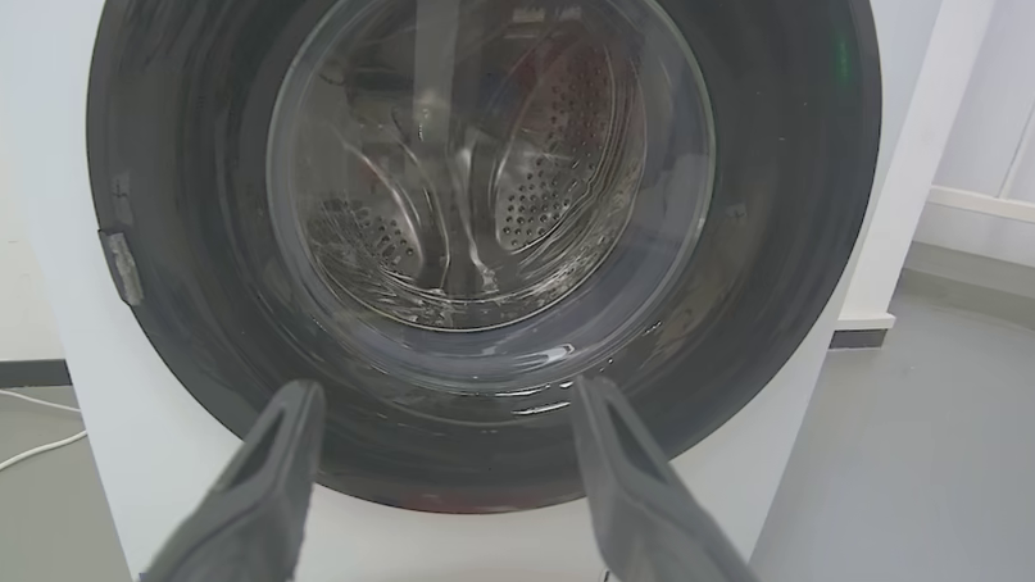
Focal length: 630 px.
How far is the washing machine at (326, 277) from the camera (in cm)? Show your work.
Physical span ≈ 53.8 cm
Opposite edges: (46, 277), (841, 277)
Span in pixels = 841 - 46 = 795 px
Distance from the camera = focal length · physical span / span in pixels = 630 · 53.8 / 795 = 42.6 cm
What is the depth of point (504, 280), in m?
0.515
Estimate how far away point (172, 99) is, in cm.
35.3
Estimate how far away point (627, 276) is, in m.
0.509
